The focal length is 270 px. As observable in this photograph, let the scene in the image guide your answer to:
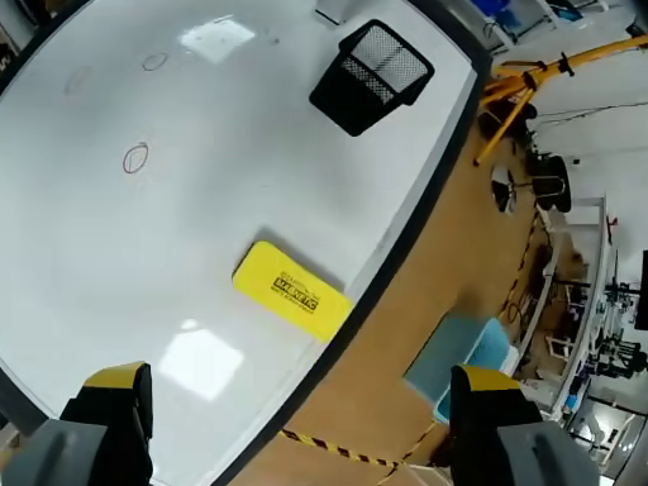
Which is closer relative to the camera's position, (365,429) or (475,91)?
(475,91)

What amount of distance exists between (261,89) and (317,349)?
0.285 metres

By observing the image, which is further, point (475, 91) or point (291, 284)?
point (475, 91)

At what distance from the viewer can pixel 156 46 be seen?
201mm

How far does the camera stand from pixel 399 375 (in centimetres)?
125.3

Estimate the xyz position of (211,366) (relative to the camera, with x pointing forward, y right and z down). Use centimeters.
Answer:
(22.9, -11.0, 12.3)

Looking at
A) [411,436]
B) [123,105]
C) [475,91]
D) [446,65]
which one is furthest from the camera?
[411,436]

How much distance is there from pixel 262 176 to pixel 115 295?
188 mm

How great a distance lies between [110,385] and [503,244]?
201.1 centimetres

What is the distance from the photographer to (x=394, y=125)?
304 mm

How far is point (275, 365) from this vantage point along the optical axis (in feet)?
0.824

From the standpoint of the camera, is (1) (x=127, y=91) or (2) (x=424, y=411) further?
(2) (x=424, y=411)

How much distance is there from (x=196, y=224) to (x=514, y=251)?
2091 mm

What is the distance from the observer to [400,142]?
0.306 metres

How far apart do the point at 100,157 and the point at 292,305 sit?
24.7cm

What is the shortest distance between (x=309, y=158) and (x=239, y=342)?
197 millimetres

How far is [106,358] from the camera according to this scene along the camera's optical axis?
0.187 m

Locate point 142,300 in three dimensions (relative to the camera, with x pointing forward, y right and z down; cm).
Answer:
(20.6, -17.1, 5.4)

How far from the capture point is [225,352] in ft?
0.768

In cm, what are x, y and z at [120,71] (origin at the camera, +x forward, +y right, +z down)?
(18.8, -22.3, -20.1)

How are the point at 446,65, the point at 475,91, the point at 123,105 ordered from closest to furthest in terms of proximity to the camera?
the point at 123,105
the point at 446,65
the point at 475,91

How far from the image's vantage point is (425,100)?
32.7cm

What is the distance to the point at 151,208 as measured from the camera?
0.211 metres
